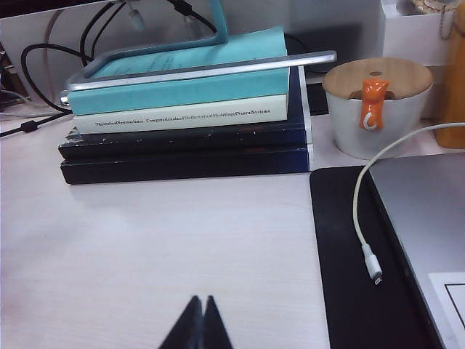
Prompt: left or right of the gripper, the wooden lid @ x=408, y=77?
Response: right

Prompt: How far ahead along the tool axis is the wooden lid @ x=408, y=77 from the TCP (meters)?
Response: 0.269

